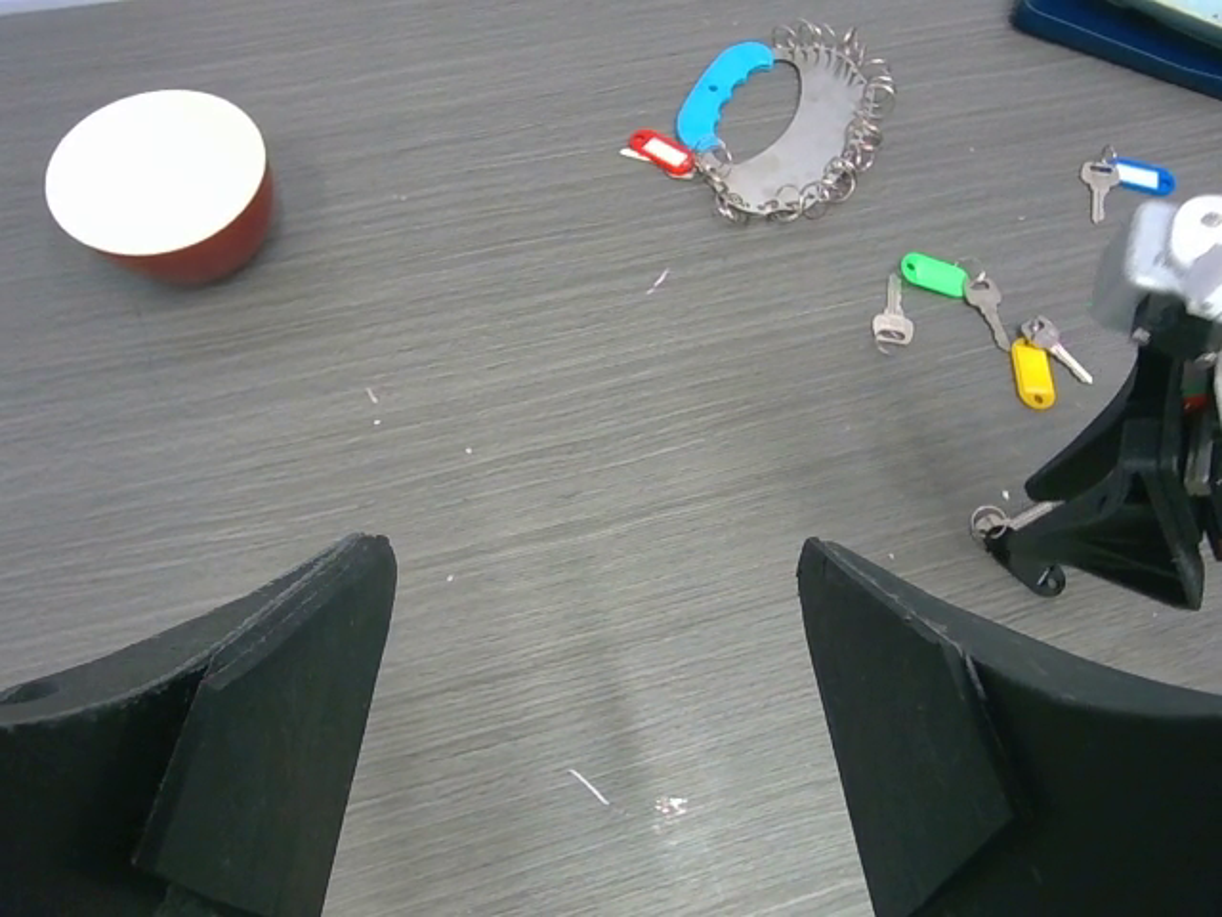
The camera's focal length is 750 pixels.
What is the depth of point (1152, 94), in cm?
55.0
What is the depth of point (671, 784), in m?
0.358
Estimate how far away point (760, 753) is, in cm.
36.5
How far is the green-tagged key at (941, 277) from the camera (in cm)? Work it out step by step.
Real size ≈ 4.2 cm
Edges: (902, 264), (965, 285)
Size in pixels = √((965 − 902)² + (285 − 264)²) = 66 px
Depth = focal length × real size / size in pixels = 750 × 4.2 / 66 = 47.7 cm
